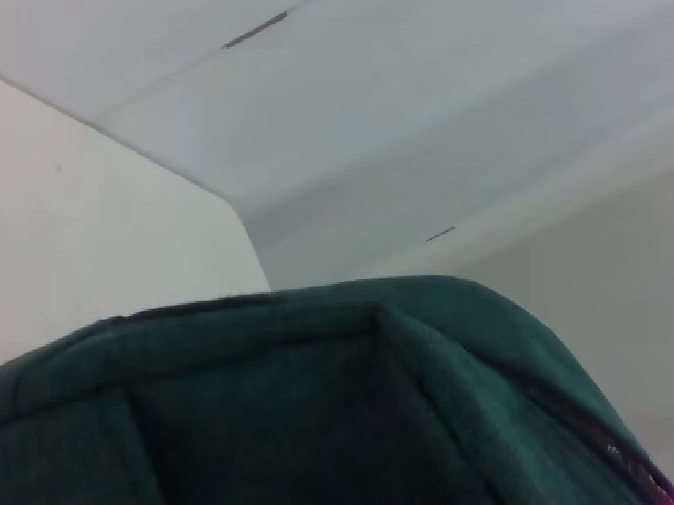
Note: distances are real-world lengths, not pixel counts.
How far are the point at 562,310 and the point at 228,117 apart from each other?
2.771 ft

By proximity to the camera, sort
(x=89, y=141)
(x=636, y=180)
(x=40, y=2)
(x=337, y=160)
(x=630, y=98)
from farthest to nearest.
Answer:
(x=636, y=180)
(x=630, y=98)
(x=337, y=160)
(x=89, y=141)
(x=40, y=2)

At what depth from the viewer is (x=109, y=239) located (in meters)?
0.57

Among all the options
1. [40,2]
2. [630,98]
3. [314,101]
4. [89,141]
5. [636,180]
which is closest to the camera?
[40,2]

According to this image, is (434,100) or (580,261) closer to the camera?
(434,100)

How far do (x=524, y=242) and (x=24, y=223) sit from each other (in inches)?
40.50

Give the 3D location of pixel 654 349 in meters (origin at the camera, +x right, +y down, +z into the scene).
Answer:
(0.455, 0.140, 1.372)

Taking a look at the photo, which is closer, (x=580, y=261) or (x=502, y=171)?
(x=502, y=171)

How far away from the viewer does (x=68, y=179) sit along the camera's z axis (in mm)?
553

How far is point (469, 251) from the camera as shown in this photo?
4.459ft

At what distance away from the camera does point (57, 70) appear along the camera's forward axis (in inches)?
21.33

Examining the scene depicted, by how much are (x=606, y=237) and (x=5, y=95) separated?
40.94 inches

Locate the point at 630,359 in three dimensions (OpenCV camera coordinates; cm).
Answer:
(42.3, 15.4, 137.8)

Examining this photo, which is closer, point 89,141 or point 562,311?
point 89,141

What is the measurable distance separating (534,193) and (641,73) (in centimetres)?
29.2

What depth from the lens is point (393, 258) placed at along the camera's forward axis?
1.23 m

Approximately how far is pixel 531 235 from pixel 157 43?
3.117ft

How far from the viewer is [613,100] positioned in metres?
0.97

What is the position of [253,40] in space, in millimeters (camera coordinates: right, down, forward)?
(-50, -128, 589)

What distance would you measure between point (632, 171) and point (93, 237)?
92.3 cm

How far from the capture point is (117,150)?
646 mm

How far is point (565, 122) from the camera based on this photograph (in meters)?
0.98

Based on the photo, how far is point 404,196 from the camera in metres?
1.01
